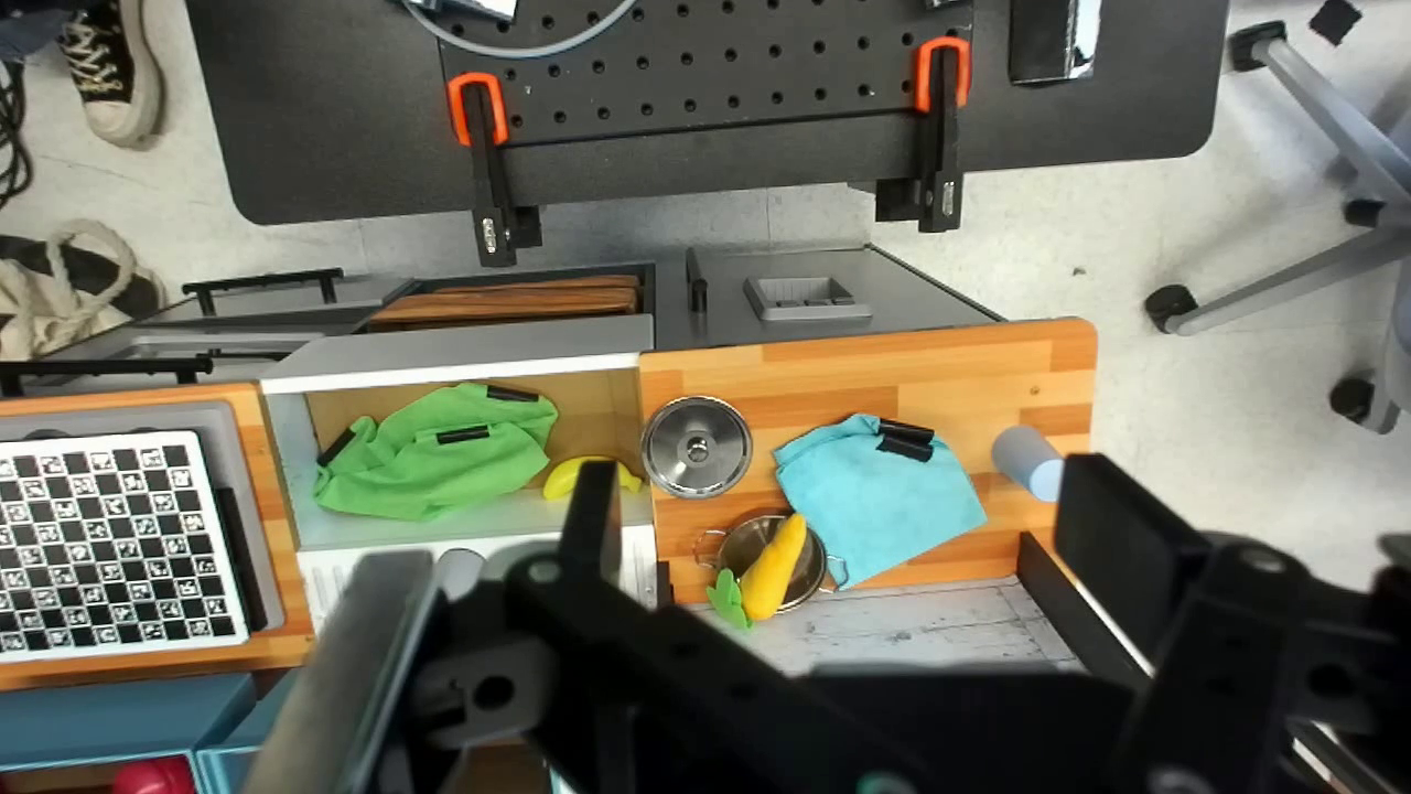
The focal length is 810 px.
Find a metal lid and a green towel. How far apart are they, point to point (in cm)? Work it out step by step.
Metal lid: at (697, 447), depth ≈ 73.7 cm
Green towel: at (441, 458), depth ≈ 80.7 cm
Offset across the image ≈ 25.6 cm
Depth offset = 80.7 - 73.7 = 7.0 cm
Straight-line distance = sqrt(offset across the image^2 + depth offset^2) = sqrt(25.6^2 + 7.0^2) = 26.5 cm
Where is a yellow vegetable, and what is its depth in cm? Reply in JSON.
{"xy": [775, 568], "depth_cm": 72.1}
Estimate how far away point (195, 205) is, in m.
1.22
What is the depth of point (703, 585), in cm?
78.1
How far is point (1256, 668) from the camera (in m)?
0.09
